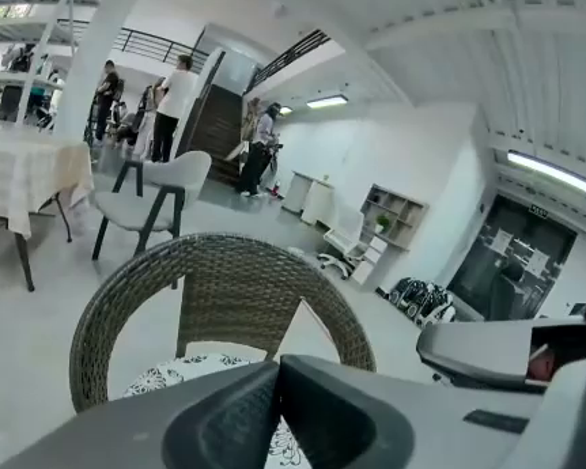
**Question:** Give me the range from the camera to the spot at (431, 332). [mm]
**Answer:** 98

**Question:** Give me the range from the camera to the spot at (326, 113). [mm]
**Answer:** 4234

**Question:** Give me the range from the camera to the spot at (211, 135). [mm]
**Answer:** 4445

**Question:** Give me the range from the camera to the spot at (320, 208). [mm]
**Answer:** 3391

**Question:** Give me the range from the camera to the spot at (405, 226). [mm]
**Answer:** 2352

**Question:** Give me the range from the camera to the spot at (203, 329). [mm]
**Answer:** 382

